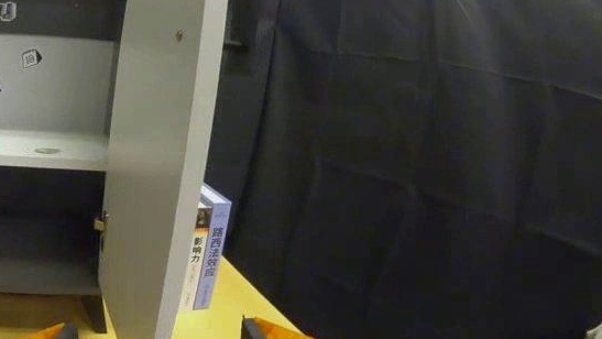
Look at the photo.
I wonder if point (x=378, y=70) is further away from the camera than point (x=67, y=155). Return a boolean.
true

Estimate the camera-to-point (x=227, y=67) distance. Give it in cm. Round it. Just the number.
112

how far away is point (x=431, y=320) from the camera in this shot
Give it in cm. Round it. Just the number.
88

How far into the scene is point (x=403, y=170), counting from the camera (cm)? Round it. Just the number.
97

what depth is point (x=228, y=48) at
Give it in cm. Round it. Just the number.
110

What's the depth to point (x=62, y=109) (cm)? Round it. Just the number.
53

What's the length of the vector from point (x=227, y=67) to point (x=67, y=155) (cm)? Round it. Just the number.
83

